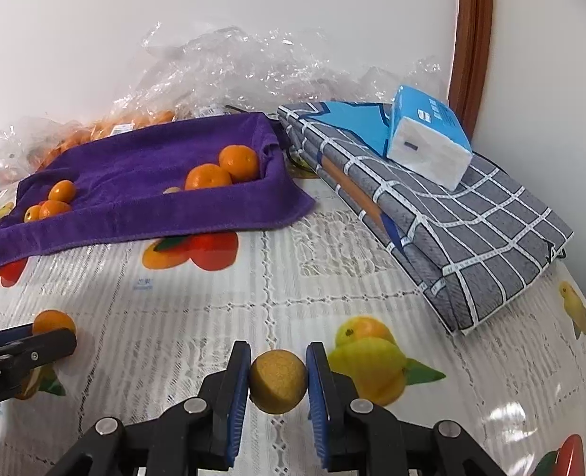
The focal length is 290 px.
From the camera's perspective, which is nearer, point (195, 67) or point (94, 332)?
point (94, 332)

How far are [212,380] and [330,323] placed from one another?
10.9 centimetres

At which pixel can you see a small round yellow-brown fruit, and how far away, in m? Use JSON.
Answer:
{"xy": [278, 375], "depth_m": 0.098}

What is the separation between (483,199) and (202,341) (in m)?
0.312

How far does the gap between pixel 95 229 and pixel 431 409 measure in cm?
30.1

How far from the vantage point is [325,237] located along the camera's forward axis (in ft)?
0.797

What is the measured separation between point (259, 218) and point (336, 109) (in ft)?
0.712

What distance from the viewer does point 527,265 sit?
199mm

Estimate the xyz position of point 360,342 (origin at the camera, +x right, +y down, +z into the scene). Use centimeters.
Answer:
(4.3, 6.4, 17.2)

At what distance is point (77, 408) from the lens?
12.2 cm

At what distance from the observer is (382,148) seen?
320 mm

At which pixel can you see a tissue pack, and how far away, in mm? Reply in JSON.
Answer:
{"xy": [429, 139], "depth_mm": 265}

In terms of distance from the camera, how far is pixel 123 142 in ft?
1.221

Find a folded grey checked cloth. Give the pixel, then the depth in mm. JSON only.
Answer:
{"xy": [453, 220], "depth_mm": 234}

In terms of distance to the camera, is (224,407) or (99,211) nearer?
(224,407)

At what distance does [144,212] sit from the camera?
23.0 centimetres

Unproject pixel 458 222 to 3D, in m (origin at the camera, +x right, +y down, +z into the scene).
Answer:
(0.148, -0.018, 0.233)

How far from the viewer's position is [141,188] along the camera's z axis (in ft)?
0.994

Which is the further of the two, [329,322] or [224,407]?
[329,322]

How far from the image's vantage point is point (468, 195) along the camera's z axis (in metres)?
0.284
